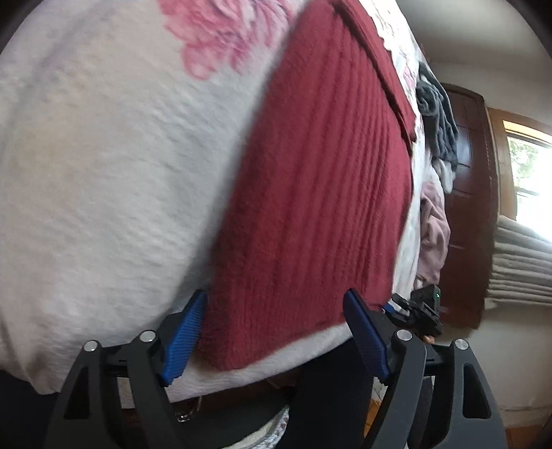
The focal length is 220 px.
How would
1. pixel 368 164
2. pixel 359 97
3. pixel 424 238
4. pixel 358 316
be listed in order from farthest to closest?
pixel 424 238
pixel 368 164
pixel 359 97
pixel 358 316

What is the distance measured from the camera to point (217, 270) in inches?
4.32

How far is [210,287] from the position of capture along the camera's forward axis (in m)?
0.110

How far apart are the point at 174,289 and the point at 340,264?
0.156 metres

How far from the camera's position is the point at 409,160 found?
42.2 cm

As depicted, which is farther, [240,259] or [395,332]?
[240,259]

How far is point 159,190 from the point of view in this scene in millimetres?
76

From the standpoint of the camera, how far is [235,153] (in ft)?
0.317

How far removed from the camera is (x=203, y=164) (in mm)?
87

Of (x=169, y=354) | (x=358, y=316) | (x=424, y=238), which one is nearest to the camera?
(x=169, y=354)

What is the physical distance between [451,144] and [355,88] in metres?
1.104

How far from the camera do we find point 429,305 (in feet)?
1.341

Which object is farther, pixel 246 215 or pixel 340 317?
pixel 340 317

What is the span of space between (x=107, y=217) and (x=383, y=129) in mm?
321

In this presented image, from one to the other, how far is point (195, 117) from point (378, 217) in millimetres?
259

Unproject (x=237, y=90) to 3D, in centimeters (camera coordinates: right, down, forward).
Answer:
(-1.7, -6.0, 8.4)

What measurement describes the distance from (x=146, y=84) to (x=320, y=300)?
19.6 cm

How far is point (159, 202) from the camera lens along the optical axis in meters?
0.078

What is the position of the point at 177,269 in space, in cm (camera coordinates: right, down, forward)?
(-4.5, 2.0, 9.1)

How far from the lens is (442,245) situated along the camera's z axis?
755 mm

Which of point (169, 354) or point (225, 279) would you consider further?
point (225, 279)

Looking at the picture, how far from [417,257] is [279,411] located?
770 mm

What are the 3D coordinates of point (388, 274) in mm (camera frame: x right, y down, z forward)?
(221, 97, 379)
